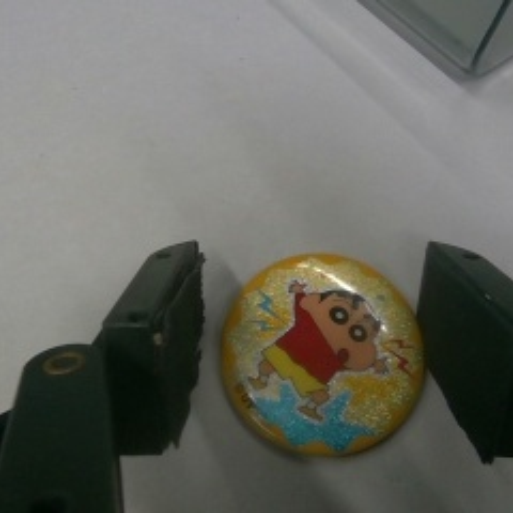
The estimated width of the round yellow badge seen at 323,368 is 4.1 centimeters.
